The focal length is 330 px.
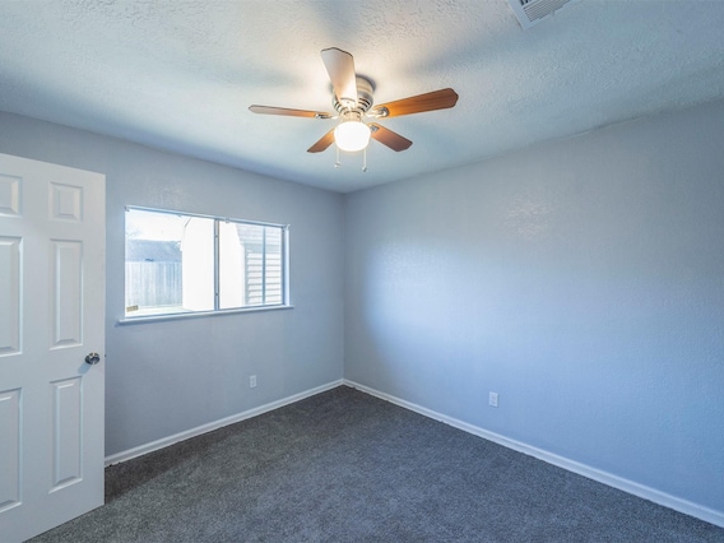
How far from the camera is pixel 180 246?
2.81 meters

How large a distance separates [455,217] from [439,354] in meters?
1.34

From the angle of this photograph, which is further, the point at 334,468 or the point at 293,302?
the point at 293,302

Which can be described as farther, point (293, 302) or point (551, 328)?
point (293, 302)

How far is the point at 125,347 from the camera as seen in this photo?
7.89ft

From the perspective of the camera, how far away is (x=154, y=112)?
200 cm

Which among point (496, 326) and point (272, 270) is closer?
point (496, 326)

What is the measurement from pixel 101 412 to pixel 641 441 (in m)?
3.43

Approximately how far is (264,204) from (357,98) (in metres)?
1.93

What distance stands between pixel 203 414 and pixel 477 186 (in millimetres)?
3169

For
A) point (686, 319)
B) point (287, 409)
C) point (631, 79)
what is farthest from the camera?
point (287, 409)

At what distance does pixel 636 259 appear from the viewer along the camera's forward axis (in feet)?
7.41

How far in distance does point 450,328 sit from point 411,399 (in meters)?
0.92

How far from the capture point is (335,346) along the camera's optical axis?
404 centimetres

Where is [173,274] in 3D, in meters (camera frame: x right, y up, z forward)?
(-1.64, -0.03, 2.77)

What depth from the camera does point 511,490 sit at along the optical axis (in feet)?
7.37

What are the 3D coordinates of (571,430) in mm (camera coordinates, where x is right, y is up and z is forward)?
(1534, -1169, 2502)

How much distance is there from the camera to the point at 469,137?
8.08 ft

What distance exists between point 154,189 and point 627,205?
3.46 meters

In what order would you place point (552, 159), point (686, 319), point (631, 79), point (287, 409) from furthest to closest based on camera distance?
point (287, 409) > point (552, 159) > point (686, 319) > point (631, 79)

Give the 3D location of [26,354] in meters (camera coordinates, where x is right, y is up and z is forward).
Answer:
(-1.80, -0.45, 1.66)

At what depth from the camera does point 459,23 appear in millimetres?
1364

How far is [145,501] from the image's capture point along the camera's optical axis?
77.5 inches
